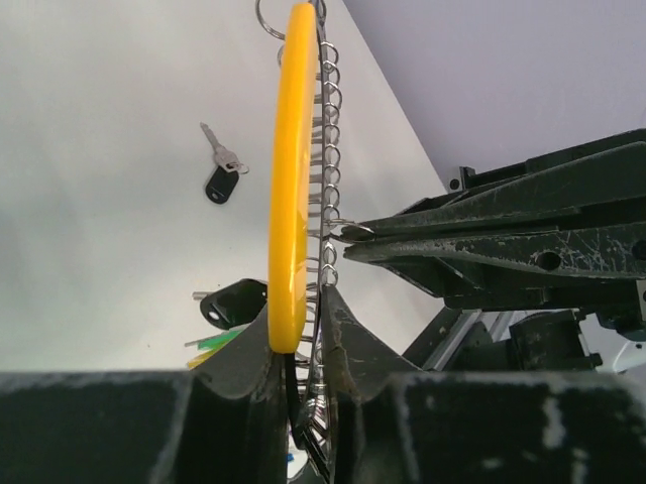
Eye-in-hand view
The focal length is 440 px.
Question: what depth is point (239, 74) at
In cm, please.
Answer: 47.0 centimetres

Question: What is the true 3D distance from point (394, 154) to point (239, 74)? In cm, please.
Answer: 28.8 centimetres

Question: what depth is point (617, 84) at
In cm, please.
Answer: 64.8 centimetres

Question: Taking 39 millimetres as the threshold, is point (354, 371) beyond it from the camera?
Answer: Yep

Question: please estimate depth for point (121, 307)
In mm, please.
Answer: 277 millimetres

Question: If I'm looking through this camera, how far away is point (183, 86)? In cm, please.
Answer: 39.9 centimetres

